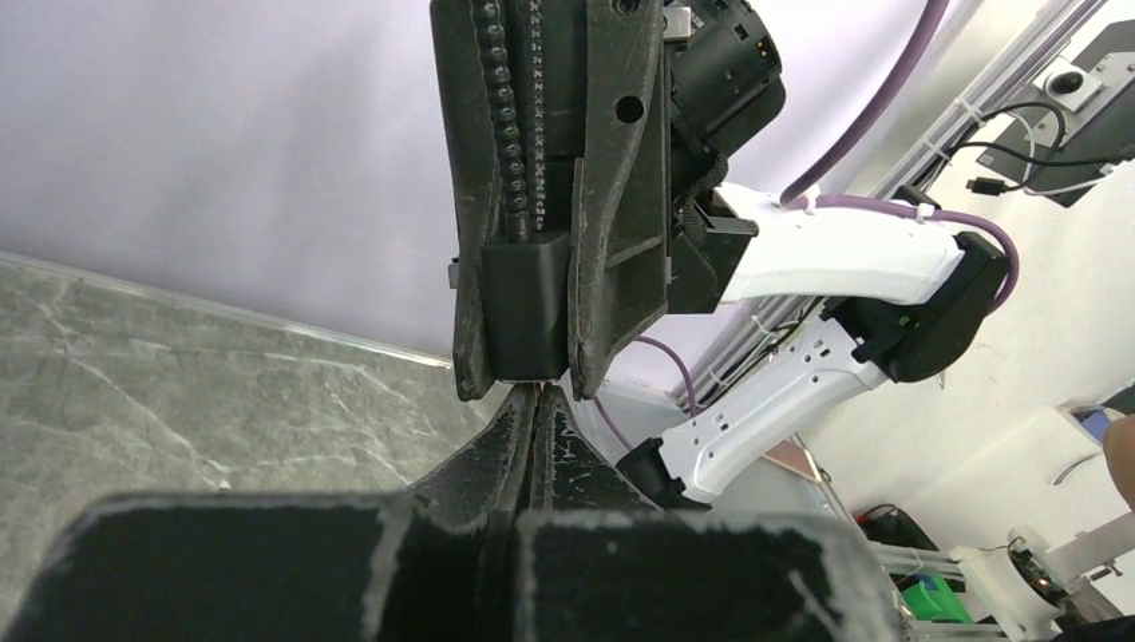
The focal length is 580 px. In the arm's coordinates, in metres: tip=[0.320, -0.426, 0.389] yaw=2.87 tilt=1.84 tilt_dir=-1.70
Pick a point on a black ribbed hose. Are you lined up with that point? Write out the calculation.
Black ribbed hose: pixel (506, 123)
Going straight down, the gripper lands at: (542, 392)
Error right in the picture ~ -0.036 m
Error up in the picture ~ 0.006 m
Picture right, in the arm's axes = (cos(yaw), sin(yaw)) = (cos(2.87), sin(2.87)) = (-0.963, 0.268)
Picture up, in the arm's axes = (-sin(yaw), cos(yaw)) = (-0.268, -0.963)
Move = error right * picture right + error up * picture up = -0.036 * (-0.963, 0.268) + 0.006 * (-0.268, -0.963) = (0.033, -0.015) m
New position = tip + move = (0.320, -0.426) + (0.033, -0.015) = (0.353, -0.441) m
Distance to move = sqrt(0.033**2 + (-0.015)**2) = 0.036 m
Lined up (within 0.02 m)? 0.036 >= 0.02, so no
